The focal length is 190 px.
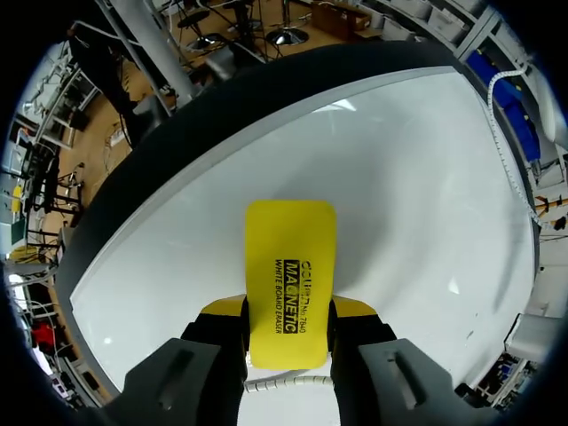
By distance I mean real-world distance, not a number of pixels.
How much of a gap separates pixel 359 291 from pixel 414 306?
62 millimetres

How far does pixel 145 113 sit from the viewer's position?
0.66m

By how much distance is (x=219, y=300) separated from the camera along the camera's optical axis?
8.7 centimetres

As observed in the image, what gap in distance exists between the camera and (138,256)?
0.437 ft

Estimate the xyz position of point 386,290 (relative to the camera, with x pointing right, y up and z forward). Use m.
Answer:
(0.078, -0.058, 0.126)

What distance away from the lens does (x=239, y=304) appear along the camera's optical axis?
83 mm

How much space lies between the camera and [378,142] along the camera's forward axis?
139 millimetres

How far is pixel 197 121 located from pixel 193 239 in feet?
0.36

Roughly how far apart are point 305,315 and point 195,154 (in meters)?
0.15

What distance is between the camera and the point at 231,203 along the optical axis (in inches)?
5.36

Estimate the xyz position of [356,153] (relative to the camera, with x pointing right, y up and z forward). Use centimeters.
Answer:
(5.4, 5.1, 13.8)

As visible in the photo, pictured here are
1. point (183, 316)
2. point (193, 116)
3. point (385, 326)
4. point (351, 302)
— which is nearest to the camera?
point (385, 326)

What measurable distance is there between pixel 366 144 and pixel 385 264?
0.10 meters

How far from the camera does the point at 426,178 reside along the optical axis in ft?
0.44

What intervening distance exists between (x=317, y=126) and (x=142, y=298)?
0.23 m

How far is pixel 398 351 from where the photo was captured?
0.04 m

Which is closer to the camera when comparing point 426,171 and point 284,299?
point 284,299

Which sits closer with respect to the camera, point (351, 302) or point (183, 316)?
point (351, 302)

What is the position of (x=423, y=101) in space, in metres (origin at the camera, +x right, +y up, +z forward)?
(0.158, 0.136, 0.145)

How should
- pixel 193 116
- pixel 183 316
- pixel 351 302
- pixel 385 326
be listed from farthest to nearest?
pixel 193 116, pixel 183 316, pixel 351 302, pixel 385 326

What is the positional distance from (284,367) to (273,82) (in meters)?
0.23

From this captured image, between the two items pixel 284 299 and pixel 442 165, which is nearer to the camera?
pixel 284 299

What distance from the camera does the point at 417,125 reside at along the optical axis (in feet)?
0.46
